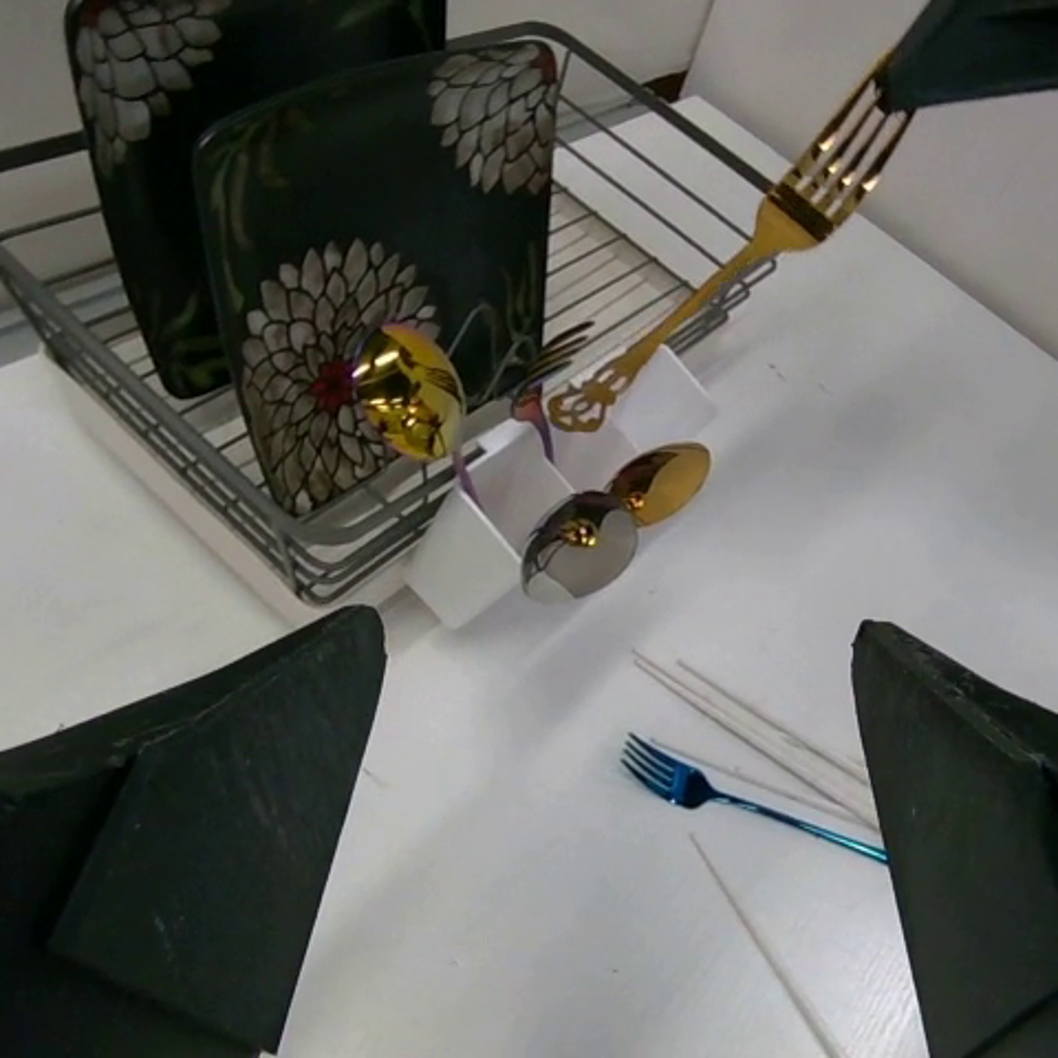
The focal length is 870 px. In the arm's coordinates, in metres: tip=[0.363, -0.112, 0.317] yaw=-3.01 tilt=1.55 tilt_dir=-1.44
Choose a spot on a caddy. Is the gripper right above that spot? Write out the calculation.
Caddy: pixel (463, 576)
Going straight down, the gripper lands at: (434, 980)
Error right in the picture ~ -0.020 m, after correcting for the viewing angle (in raw pixels, the point is right of the landing spot)
Error up in the picture ~ 0.151 m
Picture right, in the arm's axes = (cos(yaw), sin(yaw)) = (cos(-3.01), sin(-3.01)) = (-0.991, -0.131)
Picture up, in the arm's axes = (-sin(yaw), cos(yaw)) = (0.131, -0.991)
Move = error right * picture right + error up * picture up = -0.020 * (-0.991, -0.131) + 0.151 * (0.131, -0.991) = (0.040, -0.147) m
Target = tip + move = (0.363, -0.112) + (0.040, -0.147) = (0.403, -0.259) m
Distance to move = sqrt(0.040**2 + (-0.147)**2) = 0.152 m
Lined up (within 0.02 m)? 0.152 >= 0.02, so no
